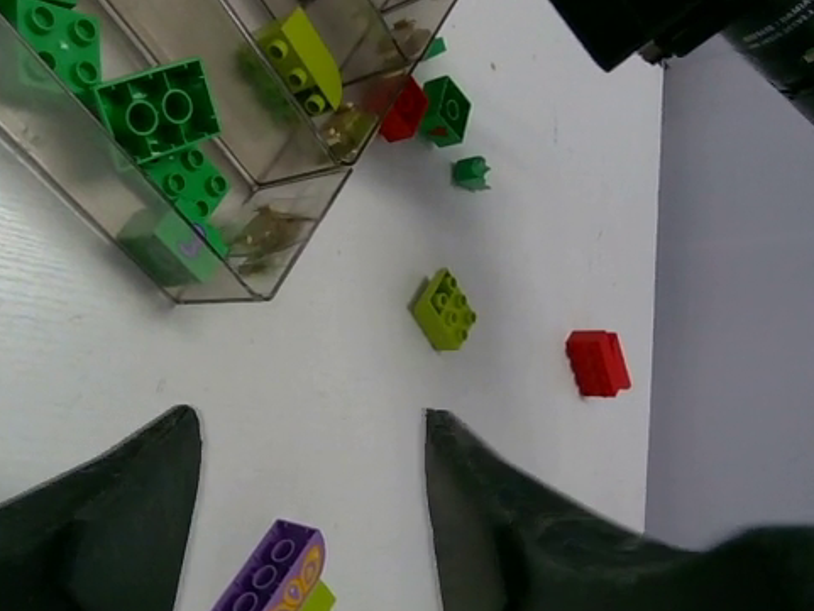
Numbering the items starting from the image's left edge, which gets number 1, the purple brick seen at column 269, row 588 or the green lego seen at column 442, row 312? the purple brick
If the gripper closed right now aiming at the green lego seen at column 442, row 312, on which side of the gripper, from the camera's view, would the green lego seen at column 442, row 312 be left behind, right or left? right
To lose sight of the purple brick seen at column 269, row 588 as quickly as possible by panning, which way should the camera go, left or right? right
